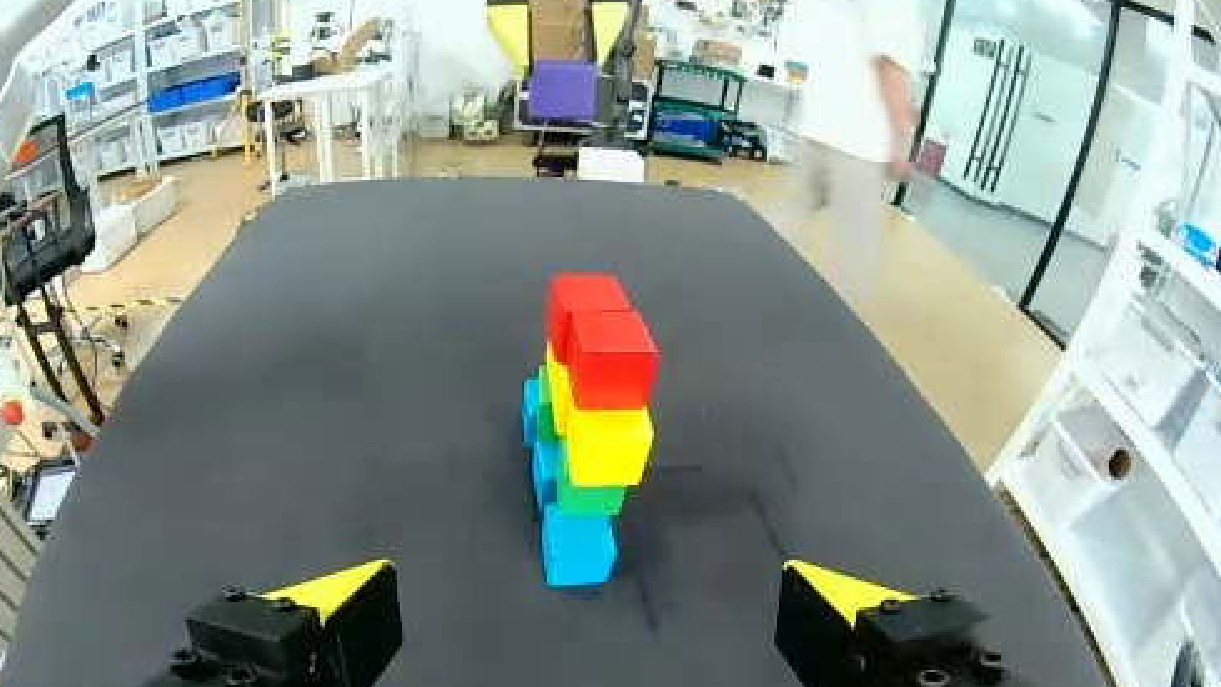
To fit around the blue cube seen at (578,540), the fingers should spread 3.3 centimeters.
The 3D distance between the blue cube seen at (578,540) and the placed red cube seen at (578,291) comes to 11.3 centimeters.
